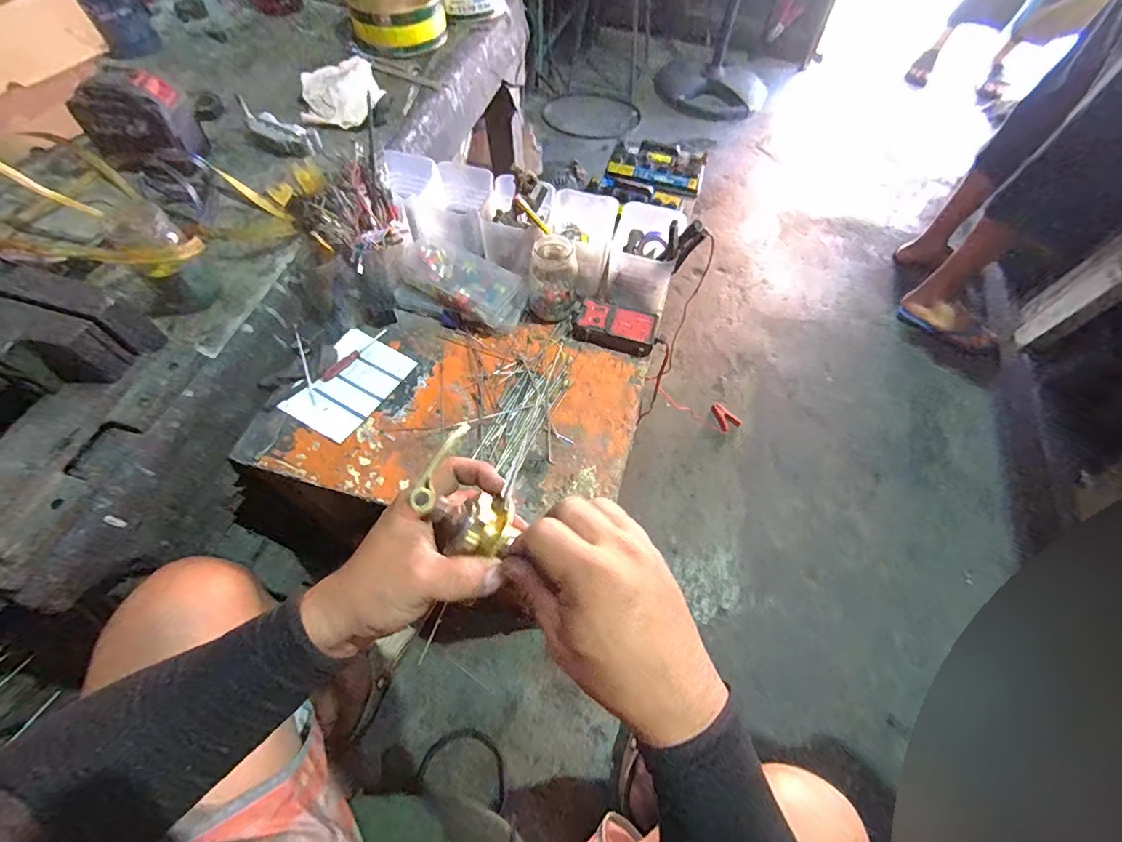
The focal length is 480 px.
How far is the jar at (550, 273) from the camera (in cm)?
63.9
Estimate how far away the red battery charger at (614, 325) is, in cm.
65.0
